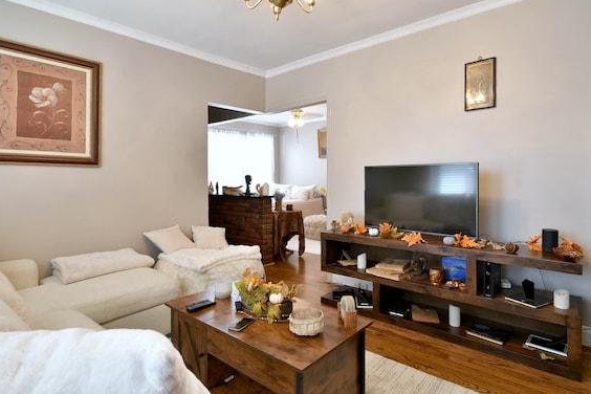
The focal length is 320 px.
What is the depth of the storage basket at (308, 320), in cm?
163.1
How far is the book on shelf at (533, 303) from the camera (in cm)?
228.1
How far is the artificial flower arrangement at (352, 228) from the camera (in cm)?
318.4
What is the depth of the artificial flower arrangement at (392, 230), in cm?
287.9
